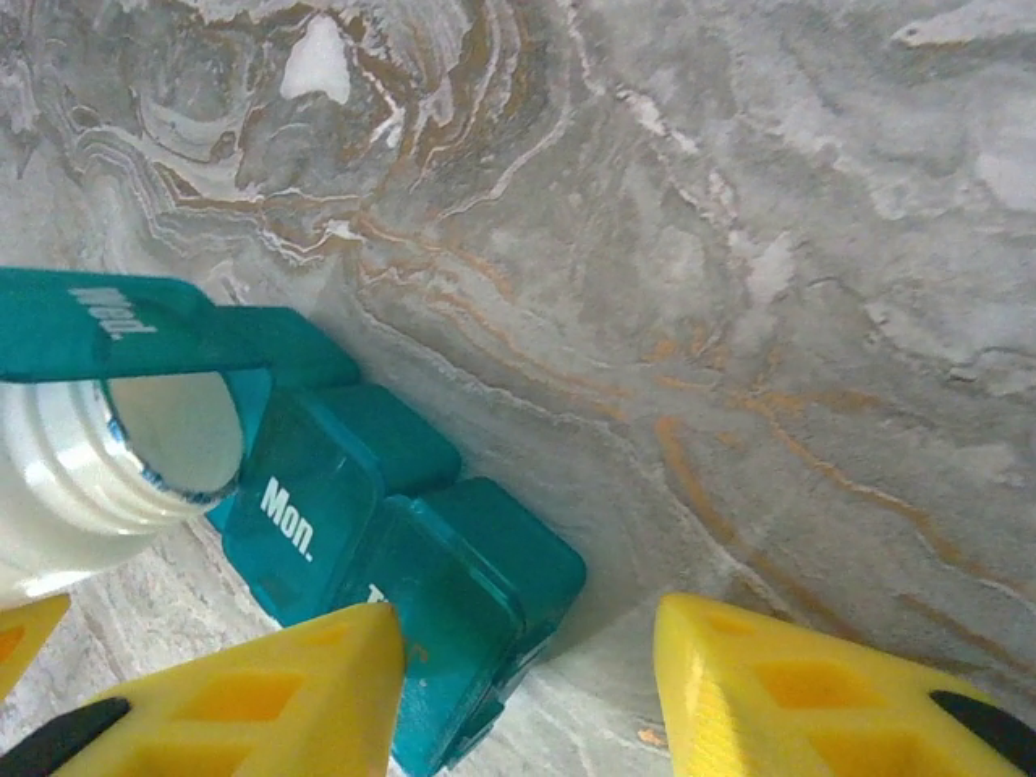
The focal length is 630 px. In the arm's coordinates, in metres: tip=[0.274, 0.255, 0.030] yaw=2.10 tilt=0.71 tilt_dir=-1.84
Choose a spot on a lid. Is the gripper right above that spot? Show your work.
Lid: at (115, 322)
Where the gripper would land: (527, 628)
Gap right in the picture ≈ -0.052 m
Gap up in the picture ≈ 0.047 m
Picture right, in the arm's axes = (cos(yaw), sin(yaw)) = (cos(2.10), sin(2.10)) = (-0.505, 0.863)
Picture up, in the arm's axes = (-sin(yaw), cos(yaw)) = (-0.863, -0.505)
Move = gap right × picture right + gap up × picture up = -0.052 × (-0.505, 0.863) + 0.047 × (-0.863, -0.505) = (-0.014, -0.069) m
Target = tip + move = (0.274, 0.255) + (-0.014, -0.069) = (0.260, 0.186) m
Distance to move = √((-0.014)² + (-0.069)²) = 0.070 m
Lined up (within 0.02 m)? 0.070 ≥ 0.02, so no
